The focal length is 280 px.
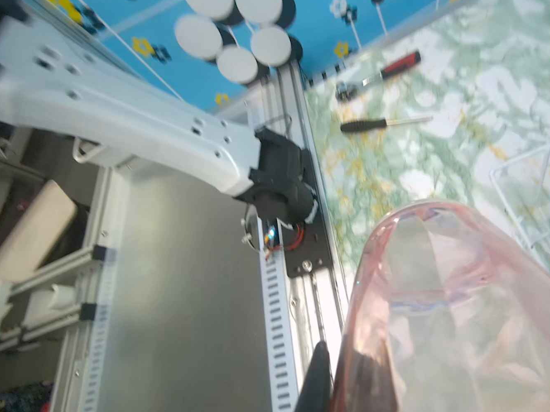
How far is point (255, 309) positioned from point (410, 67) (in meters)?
0.43

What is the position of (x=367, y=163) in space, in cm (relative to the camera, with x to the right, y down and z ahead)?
(14.5, -6.2, 40.9)

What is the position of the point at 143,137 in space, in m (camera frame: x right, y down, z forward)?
(-0.109, -0.056, 0.269)

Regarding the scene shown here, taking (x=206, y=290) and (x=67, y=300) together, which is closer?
(x=206, y=290)

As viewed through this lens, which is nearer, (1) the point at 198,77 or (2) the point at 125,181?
(1) the point at 198,77

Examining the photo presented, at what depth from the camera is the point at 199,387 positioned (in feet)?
1.44

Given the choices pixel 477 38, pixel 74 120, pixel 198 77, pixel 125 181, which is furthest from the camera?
pixel 125 181

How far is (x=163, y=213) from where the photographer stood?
62.9 cm

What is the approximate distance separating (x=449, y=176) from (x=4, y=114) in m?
0.43

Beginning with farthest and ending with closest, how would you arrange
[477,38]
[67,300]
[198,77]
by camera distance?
[67,300]
[198,77]
[477,38]

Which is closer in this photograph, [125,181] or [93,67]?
[93,67]

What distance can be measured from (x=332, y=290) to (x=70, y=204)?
102.2cm

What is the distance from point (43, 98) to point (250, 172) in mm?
160

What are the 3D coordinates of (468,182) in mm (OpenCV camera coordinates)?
(251, -28, 317)

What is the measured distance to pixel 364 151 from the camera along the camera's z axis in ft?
1.37

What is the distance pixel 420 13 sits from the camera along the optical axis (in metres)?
0.49

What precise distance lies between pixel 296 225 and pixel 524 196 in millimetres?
300

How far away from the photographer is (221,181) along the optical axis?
31.2 cm

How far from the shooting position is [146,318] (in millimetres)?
548

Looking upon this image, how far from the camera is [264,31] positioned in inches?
20.65

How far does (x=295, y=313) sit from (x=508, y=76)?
436 mm

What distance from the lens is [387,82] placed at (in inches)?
17.20

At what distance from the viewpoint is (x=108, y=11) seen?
0.50 m
